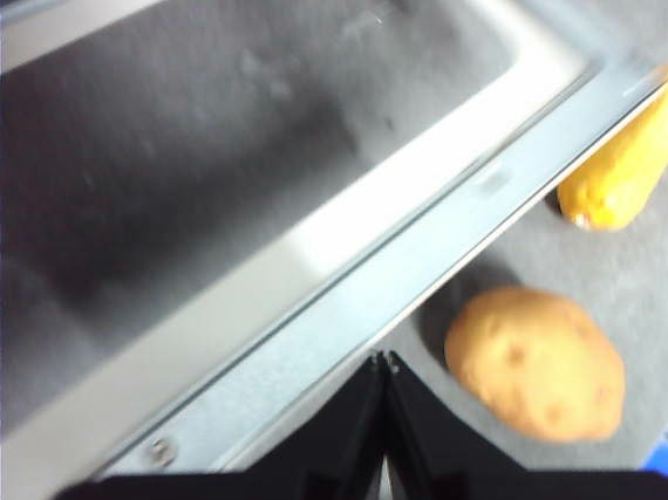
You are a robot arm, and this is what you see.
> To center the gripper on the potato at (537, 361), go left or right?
Right
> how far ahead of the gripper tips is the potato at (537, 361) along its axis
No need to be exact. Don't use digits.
Nine centimetres
